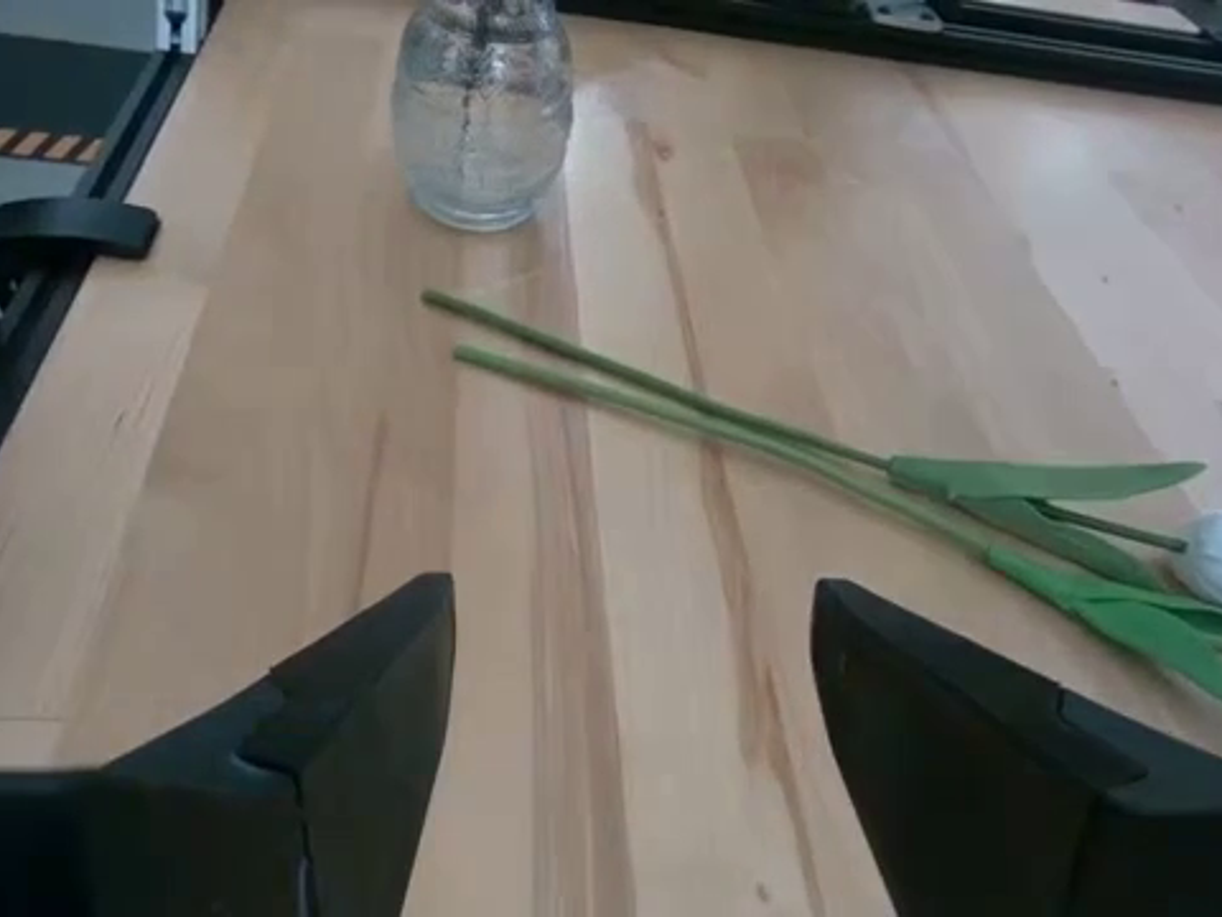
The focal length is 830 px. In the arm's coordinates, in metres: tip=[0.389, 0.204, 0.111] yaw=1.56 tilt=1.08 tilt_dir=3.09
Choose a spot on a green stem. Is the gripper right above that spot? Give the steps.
Green stem: at (1052, 510)
Going straight down, the gripper lands at: (564, 863)
Offset right in the image ≈ 0.177 m
Offset up in the image ≈ 0.125 m
Image right, in the arm's axes = (cos(yaw), sin(yaw)) = (cos(1.56), sin(1.56)) = (0.011, 1.000)
Image up, in the arm's axes = (-sin(yaw), cos(yaw)) = (-1.000, 0.011)
Move = offset right × image right + offset up × image up = 0.177 × (0.011, 1.000) + 0.125 × (-1.000, 0.011) = (-0.123, 0.178) m
New position = tip + move = (0.389, 0.204) + (-0.123, 0.178) = (0.266, 0.382) m
Length of the move = √((-0.123)² + 0.178²) = 0.216 m
Lined up (within 0.02 m)? 0.216 ≥ 0.02, so no
